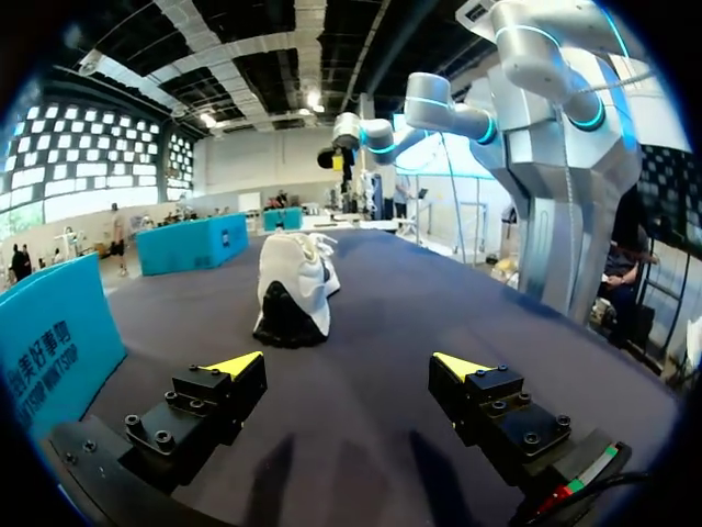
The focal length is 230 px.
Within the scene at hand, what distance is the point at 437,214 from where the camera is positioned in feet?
13.509

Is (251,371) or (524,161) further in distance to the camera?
(524,161)

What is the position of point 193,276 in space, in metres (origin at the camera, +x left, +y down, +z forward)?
(0.409, 0.019, 0.511)

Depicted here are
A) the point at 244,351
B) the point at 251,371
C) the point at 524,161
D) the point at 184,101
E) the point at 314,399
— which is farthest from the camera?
the point at 184,101

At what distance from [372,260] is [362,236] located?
40.3cm

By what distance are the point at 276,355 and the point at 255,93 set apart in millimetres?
6301

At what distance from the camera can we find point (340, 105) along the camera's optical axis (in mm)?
5835

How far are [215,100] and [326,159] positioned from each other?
6727 mm

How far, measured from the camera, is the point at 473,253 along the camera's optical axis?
3.245m

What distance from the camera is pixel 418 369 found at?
20.2 centimetres

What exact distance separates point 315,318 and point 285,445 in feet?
0.490

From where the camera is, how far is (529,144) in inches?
15.06

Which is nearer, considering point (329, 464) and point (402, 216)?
point (329, 464)

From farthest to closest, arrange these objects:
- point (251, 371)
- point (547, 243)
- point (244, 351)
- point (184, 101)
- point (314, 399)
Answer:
point (184, 101)
point (547, 243)
point (244, 351)
point (314, 399)
point (251, 371)

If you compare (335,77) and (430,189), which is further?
(335,77)

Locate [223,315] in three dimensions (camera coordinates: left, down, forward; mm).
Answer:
(194, 72, 314)

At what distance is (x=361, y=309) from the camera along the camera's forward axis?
1.104 ft

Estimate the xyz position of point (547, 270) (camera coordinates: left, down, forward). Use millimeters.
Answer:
(-592, 5, 504)

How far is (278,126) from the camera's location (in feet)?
20.279

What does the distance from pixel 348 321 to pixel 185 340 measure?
225 mm

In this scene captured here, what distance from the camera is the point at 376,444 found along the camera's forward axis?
127mm

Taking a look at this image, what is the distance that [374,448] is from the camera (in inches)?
4.85

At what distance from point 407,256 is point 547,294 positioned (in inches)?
18.61
